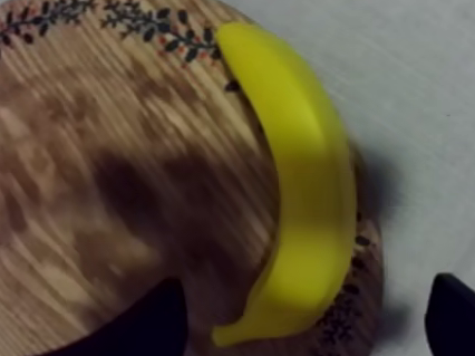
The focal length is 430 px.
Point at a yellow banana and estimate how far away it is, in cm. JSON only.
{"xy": [302, 169], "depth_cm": 18.8}
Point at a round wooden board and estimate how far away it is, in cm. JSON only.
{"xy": [46, 180], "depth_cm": 21.9}
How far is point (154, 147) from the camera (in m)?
0.22
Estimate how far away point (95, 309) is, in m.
0.22
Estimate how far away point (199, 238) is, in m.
0.22
